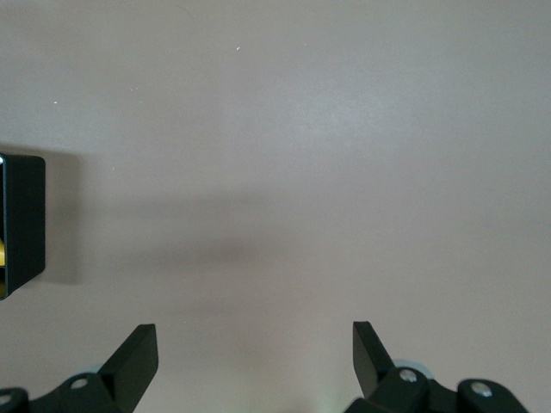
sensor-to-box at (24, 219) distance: 0.55 m
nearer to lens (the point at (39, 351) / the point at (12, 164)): The point at (12, 164)
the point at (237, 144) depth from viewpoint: 0.60 m
